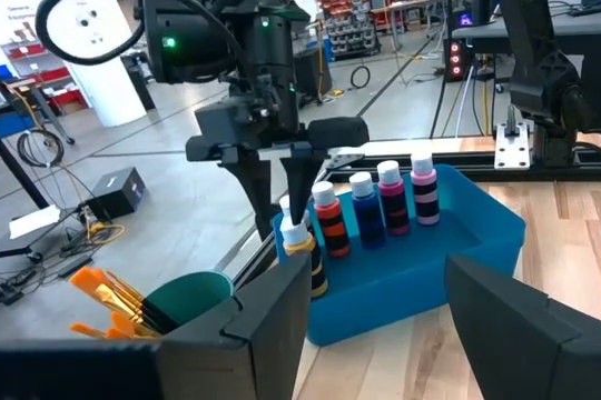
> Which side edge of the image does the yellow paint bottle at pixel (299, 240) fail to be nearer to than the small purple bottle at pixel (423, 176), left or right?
right
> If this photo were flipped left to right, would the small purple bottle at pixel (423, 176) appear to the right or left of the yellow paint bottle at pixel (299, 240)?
left
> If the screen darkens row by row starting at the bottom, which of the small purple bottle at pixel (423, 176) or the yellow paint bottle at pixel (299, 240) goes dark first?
the yellow paint bottle
